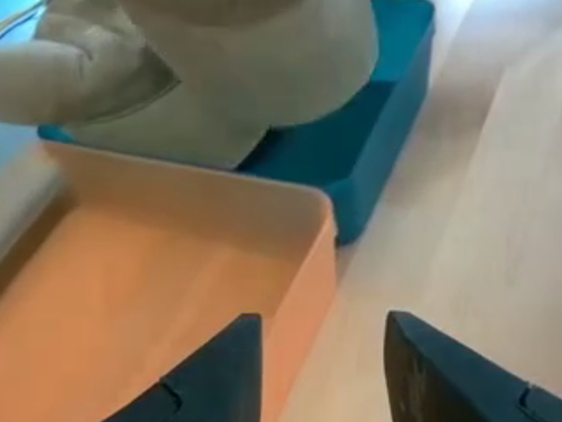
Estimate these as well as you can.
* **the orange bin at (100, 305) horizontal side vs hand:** left
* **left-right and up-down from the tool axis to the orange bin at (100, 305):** left by 12.1 centimetres, then down by 11.3 centimetres
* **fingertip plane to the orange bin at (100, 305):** 25.2 centimetres
